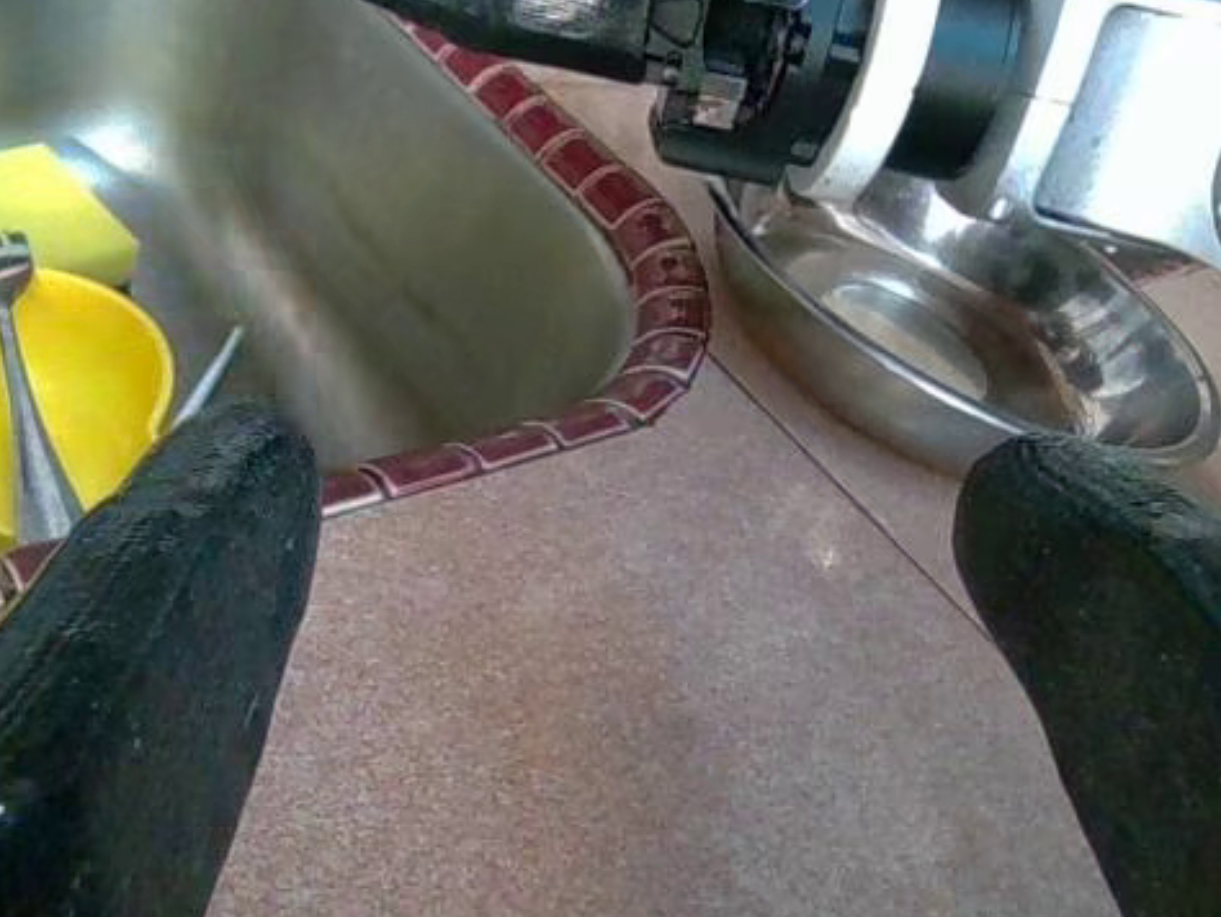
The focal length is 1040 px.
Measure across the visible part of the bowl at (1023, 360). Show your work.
Physical span ≈ 12.4 cm
Endpoints: (719, 242), (1219, 437)
Span in pixels = √((1219 - 719)² + (437 - 242)²) = 537 px
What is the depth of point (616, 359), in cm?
25.7
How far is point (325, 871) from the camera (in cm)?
12.7
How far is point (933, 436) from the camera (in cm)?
23.2
